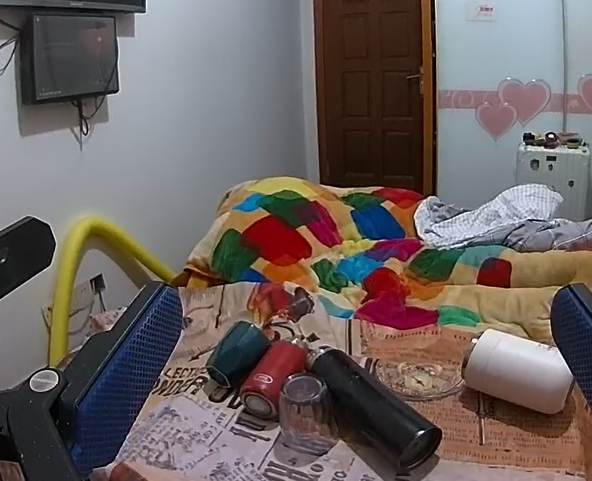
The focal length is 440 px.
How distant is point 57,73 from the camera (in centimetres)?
122.1

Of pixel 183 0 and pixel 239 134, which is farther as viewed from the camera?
pixel 239 134

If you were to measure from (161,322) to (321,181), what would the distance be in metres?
3.266

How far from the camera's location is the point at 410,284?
3.289 ft

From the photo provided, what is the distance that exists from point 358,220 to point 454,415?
0.833 m

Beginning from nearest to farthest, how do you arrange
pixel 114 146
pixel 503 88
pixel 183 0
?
1. pixel 114 146
2. pixel 183 0
3. pixel 503 88

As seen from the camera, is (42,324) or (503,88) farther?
(503,88)

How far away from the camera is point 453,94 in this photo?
84.52 inches

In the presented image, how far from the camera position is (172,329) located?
0.120 metres

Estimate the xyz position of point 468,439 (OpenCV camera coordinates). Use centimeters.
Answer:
(19.3, 24.7, 46.1)

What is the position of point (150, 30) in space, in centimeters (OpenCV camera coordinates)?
(-65.3, -85.8, 165.9)

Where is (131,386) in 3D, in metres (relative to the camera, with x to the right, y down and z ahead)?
(-0.041, 0.037, 0.100)

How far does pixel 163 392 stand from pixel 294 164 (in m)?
2.606

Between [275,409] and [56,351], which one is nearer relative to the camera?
[275,409]

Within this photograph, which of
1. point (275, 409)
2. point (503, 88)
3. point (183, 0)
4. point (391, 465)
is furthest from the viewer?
point (503, 88)

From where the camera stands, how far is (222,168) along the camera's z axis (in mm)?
2329

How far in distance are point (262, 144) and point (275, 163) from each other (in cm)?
21.1

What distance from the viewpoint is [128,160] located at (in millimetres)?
1696

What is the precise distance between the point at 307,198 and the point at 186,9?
4.068 feet

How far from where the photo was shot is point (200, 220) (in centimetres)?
219.7

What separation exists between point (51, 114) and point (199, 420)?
122.9cm

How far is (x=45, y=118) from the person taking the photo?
129.2cm

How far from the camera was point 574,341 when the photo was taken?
0.318 ft
